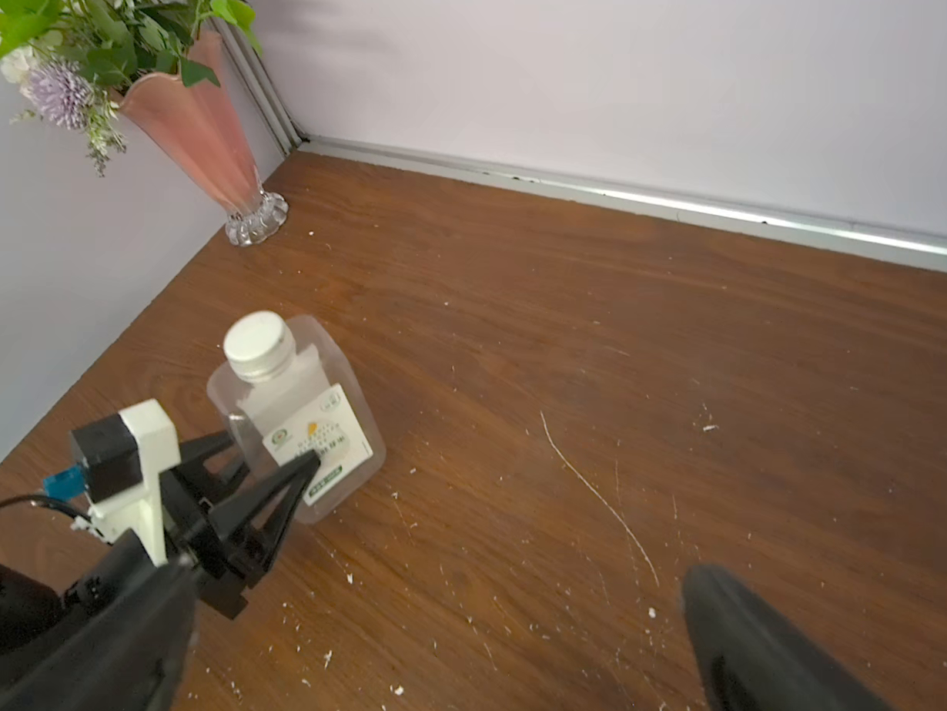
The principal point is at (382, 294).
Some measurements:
If the gripper's fingertips are the origin and the axes are the camera's (x right, y down, z forward), what are the squarish bottle's coordinates in cm?
Answer:
(-9.0, 1.2, 25.9)
